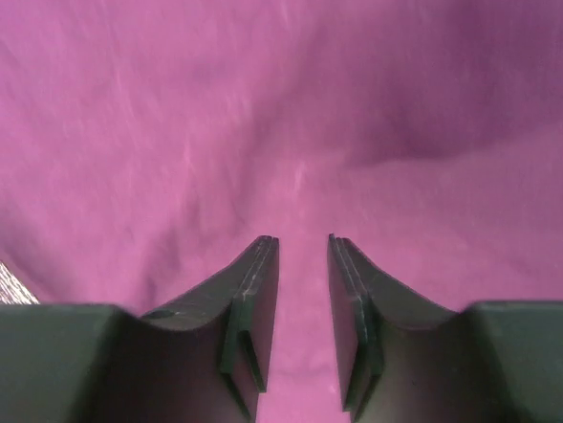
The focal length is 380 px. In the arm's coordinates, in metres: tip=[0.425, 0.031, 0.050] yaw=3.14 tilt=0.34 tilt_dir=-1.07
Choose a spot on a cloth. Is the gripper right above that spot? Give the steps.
Cloth: pixel (306, 136)
Going straight down, the gripper lands at: (311, 187)
Error right in the picture: about -0.002 m
Error up in the picture: about 0.027 m
Picture right, in the arm's axes = (cos(yaw), sin(yaw)) = (cos(3.14), sin(3.14)) = (-1.000, 0.002)
Picture up, in the arm's axes = (-sin(yaw), cos(yaw)) = (-0.002, -1.000)
Move = error right * picture right + error up * picture up = -0.002 * (-1.000, 0.002) + 0.027 * (-0.002, -1.000) = (0.002, -0.027) m
Goal = tip + move = (0.425, 0.031) + (0.002, -0.027) = (0.427, 0.004) m
Length of the move = sqrt(0.002^2 + (-0.027)^2) = 0.027 m
Lined up (within 0.02 m)? 0.027 >= 0.02, so no
